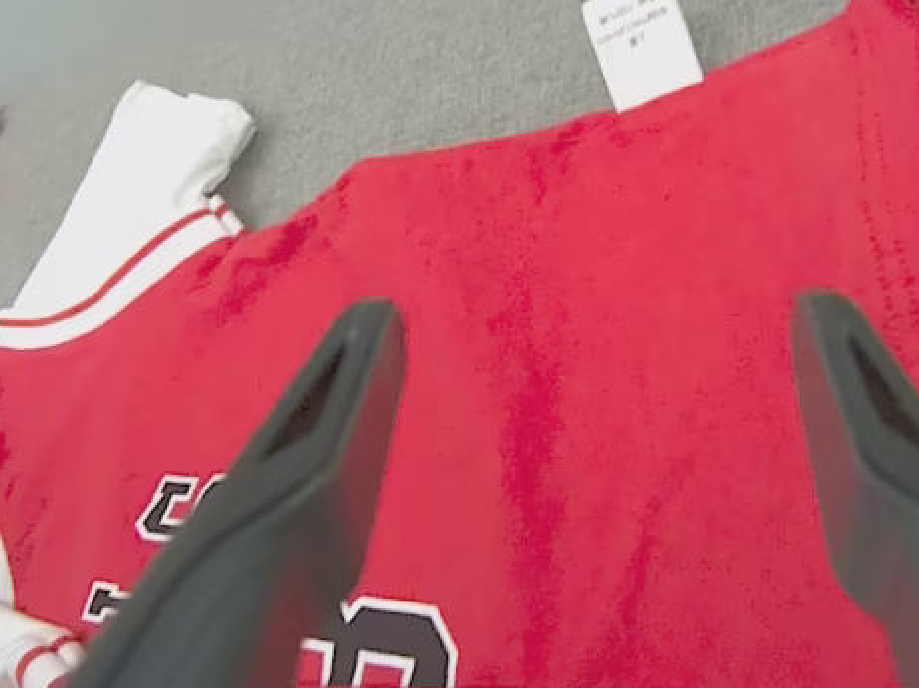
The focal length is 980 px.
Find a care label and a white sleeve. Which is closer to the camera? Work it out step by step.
Care label: pixel (631, 16), depth ≈ 26.9 cm
White sleeve: pixel (144, 215), depth ≈ 39.1 cm
Depths: 26.9 < 39.1
Answer: care label
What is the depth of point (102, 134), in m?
0.495
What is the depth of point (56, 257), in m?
0.438
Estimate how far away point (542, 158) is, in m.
0.288
